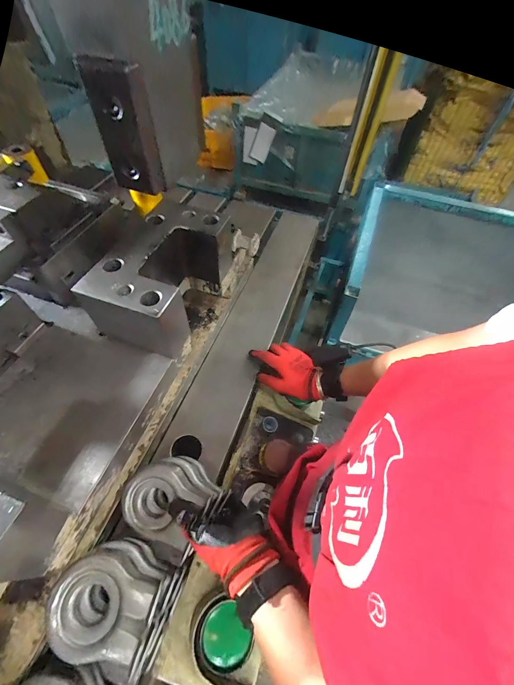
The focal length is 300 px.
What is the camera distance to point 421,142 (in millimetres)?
1811

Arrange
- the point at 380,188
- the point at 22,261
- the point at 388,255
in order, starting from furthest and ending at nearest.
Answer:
the point at 388,255, the point at 380,188, the point at 22,261

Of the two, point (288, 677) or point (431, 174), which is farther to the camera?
point (431, 174)

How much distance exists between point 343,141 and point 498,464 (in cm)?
139.2

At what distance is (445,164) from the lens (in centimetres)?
198.0

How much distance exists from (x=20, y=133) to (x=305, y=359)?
93.0cm

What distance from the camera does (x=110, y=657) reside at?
0.321 meters

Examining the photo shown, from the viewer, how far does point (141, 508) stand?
16.54 inches

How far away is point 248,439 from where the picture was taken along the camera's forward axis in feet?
1.770

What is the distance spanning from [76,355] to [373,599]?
0.465 m

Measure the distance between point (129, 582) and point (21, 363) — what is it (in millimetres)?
331

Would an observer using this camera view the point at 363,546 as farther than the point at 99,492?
No

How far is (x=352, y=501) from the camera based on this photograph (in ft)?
0.809

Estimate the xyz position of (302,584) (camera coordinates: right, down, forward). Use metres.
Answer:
(0.050, 0.265, 0.324)

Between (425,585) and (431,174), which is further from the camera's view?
(431,174)

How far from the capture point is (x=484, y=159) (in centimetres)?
171.0

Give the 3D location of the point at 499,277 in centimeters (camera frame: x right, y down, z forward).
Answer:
(97.4, -26.0, 118.9)

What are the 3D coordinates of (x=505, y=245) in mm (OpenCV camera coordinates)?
(891, -349, 1062)

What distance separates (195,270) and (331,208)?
129.0 cm

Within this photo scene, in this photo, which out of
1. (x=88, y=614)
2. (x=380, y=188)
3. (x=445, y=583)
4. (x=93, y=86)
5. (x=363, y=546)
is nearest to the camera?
(x=445, y=583)

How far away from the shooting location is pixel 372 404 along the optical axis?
0.312 meters

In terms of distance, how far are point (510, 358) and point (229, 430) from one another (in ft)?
1.428

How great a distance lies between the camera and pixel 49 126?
2.784 feet
